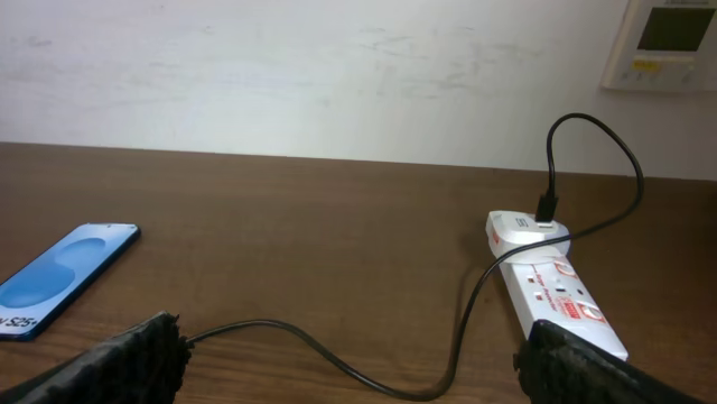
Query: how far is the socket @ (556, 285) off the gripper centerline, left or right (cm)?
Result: right: 18.0cm
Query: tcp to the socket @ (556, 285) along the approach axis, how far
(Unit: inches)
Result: 7.7in
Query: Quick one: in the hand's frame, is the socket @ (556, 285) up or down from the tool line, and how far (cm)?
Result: down: 13.4cm
